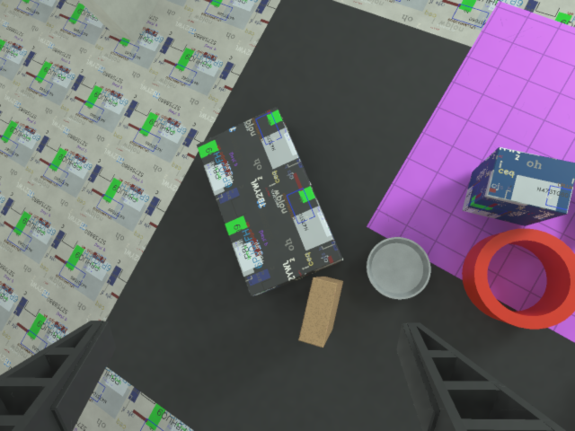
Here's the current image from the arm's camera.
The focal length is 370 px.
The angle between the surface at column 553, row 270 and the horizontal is 90 deg.
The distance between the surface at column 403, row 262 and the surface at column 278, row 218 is 16.0 centimeters.
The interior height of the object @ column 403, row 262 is 1.4 centimeters.
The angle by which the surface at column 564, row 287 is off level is 90 deg.
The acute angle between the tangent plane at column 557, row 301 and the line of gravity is 1 deg.
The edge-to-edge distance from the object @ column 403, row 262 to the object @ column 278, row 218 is 2.8 centimeters.
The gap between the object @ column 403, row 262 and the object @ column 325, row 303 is 3.1 centimeters.
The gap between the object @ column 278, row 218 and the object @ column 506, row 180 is 15.3 centimeters.
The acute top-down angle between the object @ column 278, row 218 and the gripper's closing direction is 68 deg.
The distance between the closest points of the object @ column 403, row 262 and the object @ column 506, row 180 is 6.8 centimeters.
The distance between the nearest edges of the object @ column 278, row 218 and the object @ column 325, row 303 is 0.9 centimeters.
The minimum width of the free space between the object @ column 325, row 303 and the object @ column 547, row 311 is 13.7 centimeters.
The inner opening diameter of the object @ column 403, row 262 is 6.7 centimeters.
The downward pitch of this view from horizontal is 76 deg.
